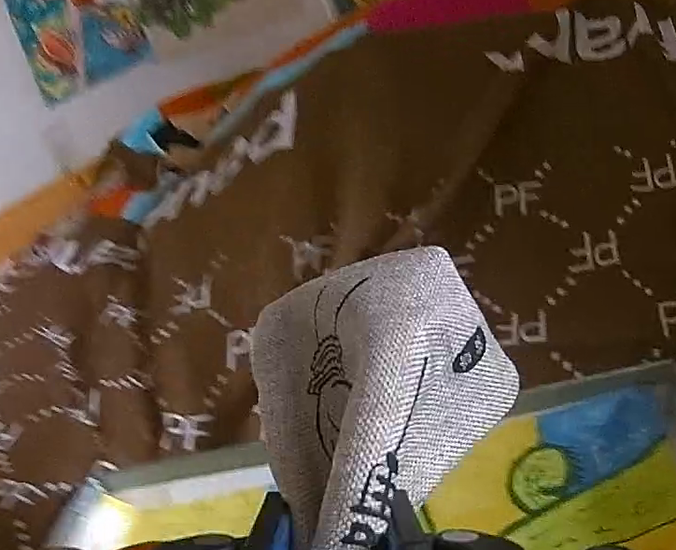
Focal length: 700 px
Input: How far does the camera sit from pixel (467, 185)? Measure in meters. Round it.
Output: About 0.48 meters.
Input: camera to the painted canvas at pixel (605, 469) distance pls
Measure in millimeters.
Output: About 327 millimeters.
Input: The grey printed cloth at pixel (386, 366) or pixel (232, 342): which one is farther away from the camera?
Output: Pixel (232, 342).
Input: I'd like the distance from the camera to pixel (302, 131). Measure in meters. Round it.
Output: About 0.59 meters.
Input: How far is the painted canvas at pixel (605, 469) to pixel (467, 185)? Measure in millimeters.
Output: About 230 millimeters.
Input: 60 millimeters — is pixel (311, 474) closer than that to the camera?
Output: No.
